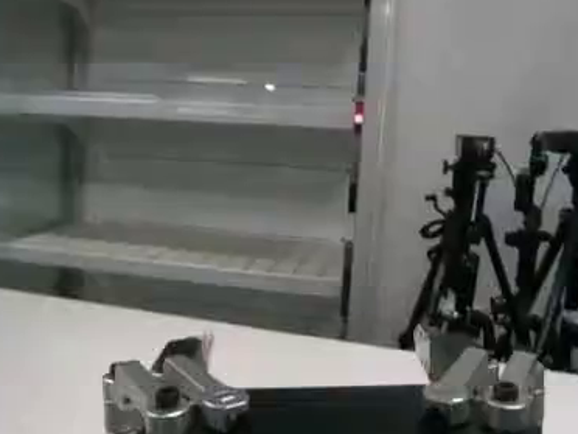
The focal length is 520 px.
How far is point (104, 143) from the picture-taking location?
1.637m

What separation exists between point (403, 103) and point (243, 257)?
68.9 cm

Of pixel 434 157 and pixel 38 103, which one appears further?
pixel 434 157

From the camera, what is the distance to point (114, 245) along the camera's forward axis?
1.379m

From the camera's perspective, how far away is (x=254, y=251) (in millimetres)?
1381

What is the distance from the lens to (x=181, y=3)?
153.5 cm

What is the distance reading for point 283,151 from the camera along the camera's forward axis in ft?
4.931

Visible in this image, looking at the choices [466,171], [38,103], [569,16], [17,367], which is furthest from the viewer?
[569,16]

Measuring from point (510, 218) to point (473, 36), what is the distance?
545 millimetres

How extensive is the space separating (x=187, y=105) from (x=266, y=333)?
684mm

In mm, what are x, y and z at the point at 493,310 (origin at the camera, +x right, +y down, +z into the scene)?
(484, 220, 1191)

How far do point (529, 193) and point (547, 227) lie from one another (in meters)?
0.396

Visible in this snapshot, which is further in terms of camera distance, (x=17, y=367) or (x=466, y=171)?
(x=466, y=171)

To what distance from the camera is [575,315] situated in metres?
1.180

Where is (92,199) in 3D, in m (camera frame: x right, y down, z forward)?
(-0.629, -0.053, 1.673)

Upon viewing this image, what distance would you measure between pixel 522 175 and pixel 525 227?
0.117 metres

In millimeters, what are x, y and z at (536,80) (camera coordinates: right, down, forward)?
(726, -399, 1487)

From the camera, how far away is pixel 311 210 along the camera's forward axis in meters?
1.506

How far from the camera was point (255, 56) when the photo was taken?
151.0cm

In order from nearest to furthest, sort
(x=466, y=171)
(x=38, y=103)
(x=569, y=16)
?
(x=466, y=171) < (x=38, y=103) < (x=569, y=16)

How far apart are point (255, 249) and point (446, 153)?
65.2 cm

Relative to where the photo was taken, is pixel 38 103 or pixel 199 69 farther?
pixel 199 69

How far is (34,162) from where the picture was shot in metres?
1.500
